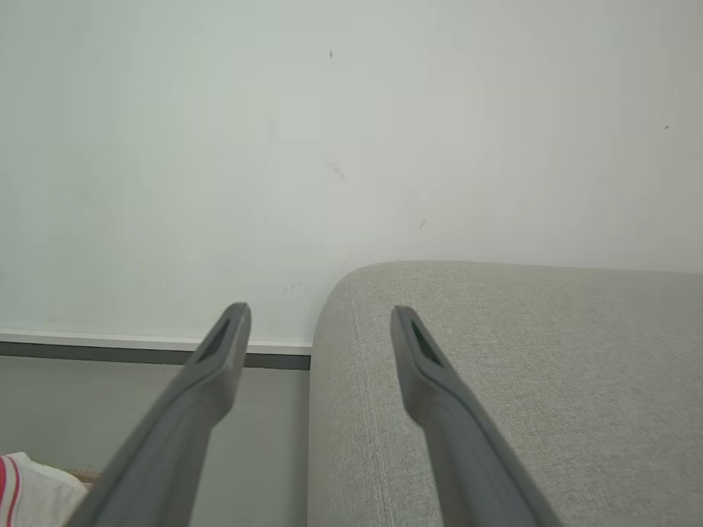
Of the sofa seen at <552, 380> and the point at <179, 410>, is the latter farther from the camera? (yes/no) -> no
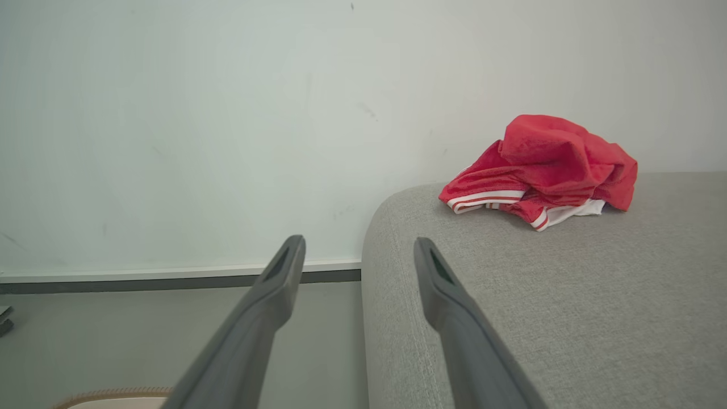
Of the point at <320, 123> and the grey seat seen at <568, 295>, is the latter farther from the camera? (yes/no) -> no
